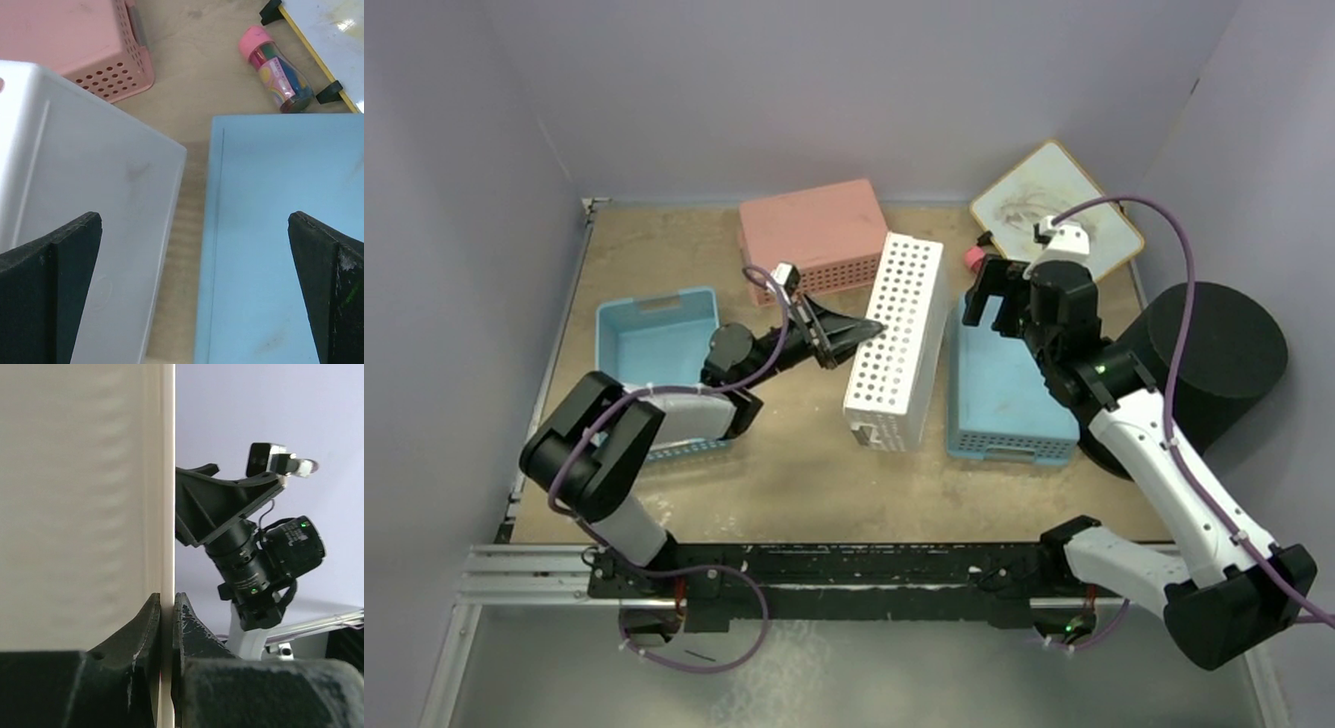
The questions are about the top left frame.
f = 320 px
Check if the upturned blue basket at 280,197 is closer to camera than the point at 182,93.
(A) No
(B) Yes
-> (B) Yes
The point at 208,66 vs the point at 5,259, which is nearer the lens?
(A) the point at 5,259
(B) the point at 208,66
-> (A) the point at 5,259
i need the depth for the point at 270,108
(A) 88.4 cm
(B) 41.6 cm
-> (B) 41.6 cm
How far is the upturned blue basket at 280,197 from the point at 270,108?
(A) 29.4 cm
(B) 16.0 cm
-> (B) 16.0 cm
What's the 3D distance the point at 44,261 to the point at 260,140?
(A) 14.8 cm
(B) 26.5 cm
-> (B) 26.5 cm
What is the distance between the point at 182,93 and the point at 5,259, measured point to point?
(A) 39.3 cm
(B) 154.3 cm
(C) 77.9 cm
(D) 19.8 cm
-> (A) 39.3 cm
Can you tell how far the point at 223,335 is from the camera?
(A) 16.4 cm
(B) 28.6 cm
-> (B) 28.6 cm
